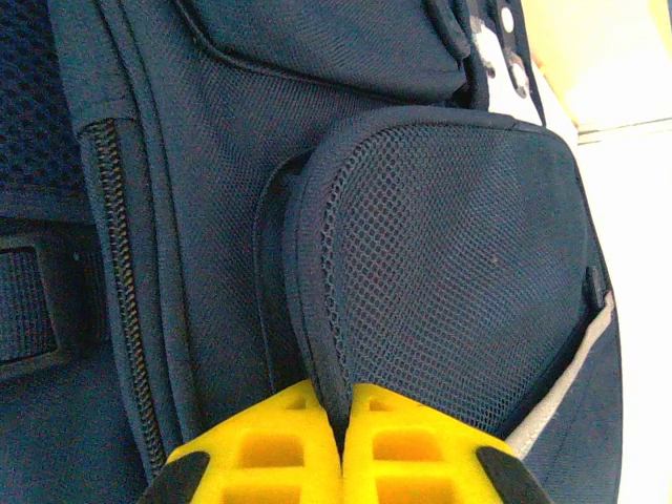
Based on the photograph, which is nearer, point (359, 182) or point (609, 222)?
point (359, 182)

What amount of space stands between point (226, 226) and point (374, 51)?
8.2 centimetres

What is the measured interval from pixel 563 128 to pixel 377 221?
0.657 metres

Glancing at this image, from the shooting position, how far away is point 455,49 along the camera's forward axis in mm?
183

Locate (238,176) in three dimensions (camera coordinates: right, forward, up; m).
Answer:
(-0.025, 0.104, 0.019)

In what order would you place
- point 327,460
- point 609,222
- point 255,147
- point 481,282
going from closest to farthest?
point 327,460, point 255,147, point 481,282, point 609,222

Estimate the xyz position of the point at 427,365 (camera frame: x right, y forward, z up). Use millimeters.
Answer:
(25, 113, -31)

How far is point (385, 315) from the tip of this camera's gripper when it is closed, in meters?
0.023

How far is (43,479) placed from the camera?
93 mm

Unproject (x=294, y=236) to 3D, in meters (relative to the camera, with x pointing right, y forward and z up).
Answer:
(-0.008, 0.080, 0.003)

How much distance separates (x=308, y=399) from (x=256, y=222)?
47mm

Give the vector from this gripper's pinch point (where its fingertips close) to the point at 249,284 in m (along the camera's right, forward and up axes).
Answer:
(-0.023, 0.009, 0.027)

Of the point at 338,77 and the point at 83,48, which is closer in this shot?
the point at 83,48

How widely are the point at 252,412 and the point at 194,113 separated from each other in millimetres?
66

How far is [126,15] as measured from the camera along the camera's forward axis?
0.285 feet

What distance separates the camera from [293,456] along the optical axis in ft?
0.231

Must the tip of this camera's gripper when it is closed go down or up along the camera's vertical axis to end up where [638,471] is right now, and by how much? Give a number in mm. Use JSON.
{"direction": "down", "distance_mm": 289}

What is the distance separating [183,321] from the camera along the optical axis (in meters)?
0.089

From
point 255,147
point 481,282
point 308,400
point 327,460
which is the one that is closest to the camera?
point 327,460

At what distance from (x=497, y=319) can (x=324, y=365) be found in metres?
0.086

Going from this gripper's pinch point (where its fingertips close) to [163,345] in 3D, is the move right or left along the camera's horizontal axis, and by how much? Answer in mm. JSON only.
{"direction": "left", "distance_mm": 39}

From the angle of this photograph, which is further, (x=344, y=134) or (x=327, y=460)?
(x=344, y=134)

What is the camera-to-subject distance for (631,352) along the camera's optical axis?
24.94 inches

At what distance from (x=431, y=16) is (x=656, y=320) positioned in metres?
0.663

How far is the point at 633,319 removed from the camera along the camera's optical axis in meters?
0.640

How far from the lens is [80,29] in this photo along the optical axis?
85mm

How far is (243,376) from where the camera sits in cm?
9.9
